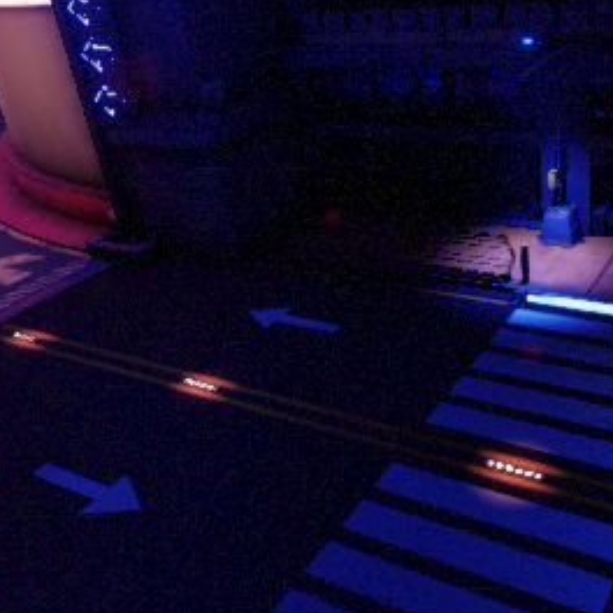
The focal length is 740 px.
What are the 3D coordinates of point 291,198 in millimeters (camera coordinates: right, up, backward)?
(-353, 3797, -26086)

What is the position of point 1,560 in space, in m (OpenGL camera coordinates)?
(-5.15, -4.39, -14.12)

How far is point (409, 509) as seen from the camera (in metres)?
13.1

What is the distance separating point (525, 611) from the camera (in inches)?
424

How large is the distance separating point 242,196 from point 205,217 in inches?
53.3

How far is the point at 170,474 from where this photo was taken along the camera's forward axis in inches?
602

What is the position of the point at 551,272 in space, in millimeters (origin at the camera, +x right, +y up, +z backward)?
(6733, 926, -19420)

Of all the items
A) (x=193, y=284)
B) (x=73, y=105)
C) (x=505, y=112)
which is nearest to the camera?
(x=505, y=112)

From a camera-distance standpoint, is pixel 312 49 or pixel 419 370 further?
pixel 312 49

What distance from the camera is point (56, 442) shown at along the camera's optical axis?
1706 cm

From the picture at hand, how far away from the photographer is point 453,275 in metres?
20.3

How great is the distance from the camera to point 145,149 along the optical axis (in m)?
24.5

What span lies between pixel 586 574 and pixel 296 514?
5101mm

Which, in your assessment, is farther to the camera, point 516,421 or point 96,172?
point 96,172

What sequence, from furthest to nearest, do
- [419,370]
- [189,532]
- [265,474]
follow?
[419,370], [265,474], [189,532]

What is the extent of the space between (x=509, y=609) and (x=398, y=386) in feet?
20.6

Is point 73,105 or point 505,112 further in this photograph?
point 73,105

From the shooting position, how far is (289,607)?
11.8 meters

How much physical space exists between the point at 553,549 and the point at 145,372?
36.0 feet

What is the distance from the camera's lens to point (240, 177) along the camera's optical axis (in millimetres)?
23926

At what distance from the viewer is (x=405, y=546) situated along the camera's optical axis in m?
12.4

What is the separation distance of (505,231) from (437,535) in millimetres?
12357

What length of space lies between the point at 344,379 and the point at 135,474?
478cm
